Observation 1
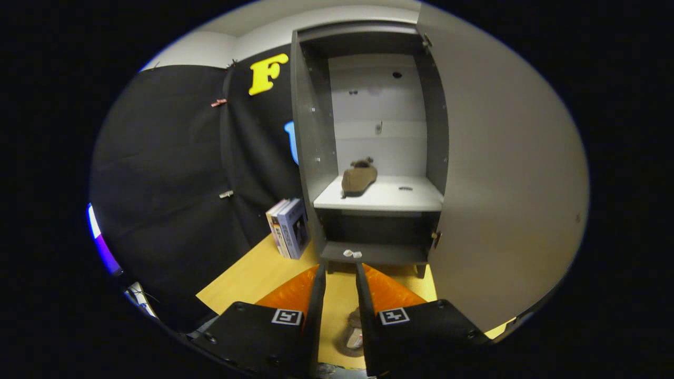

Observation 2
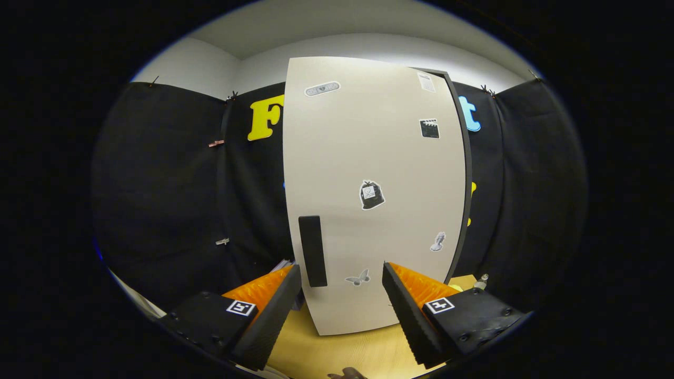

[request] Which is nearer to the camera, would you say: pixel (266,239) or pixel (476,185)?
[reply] pixel (476,185)
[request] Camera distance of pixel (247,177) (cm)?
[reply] 91.8
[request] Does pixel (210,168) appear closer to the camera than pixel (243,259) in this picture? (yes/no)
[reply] yes
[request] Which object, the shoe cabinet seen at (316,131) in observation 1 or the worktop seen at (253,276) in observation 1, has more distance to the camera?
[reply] worktop
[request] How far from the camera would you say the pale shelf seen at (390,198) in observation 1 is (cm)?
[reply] 44.8
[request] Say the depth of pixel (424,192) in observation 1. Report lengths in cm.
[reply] 45.5
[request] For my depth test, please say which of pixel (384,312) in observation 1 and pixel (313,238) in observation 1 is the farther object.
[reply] pixel (313,238) in observation 1
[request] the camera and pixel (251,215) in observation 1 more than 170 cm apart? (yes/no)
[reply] no
